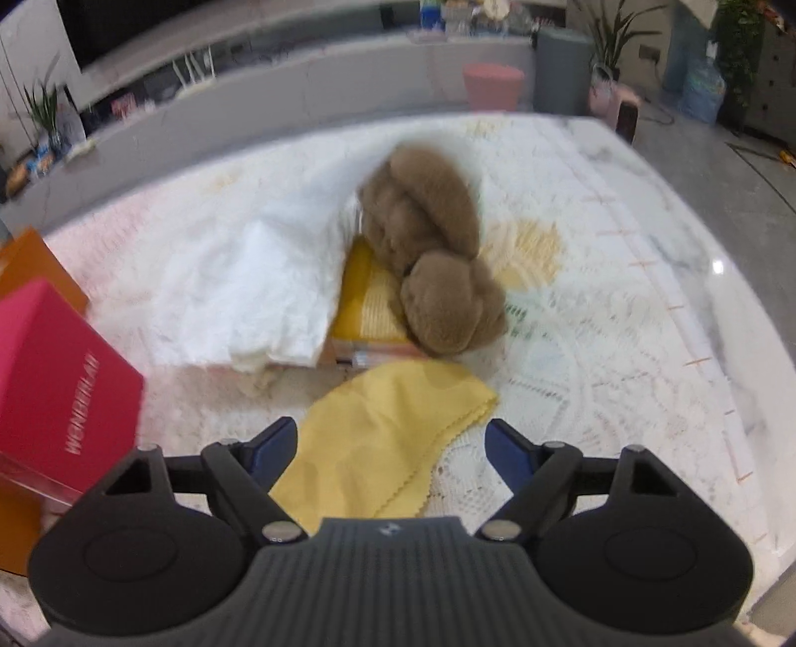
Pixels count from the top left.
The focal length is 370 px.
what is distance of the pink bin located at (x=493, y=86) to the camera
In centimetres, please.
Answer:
roughly 103.9cm
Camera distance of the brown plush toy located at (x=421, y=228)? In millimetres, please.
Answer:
roughly 176mm
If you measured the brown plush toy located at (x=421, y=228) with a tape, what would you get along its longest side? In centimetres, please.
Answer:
roughly 10.4cm
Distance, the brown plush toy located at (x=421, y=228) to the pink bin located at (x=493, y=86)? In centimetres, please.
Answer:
roughly 122.2cm
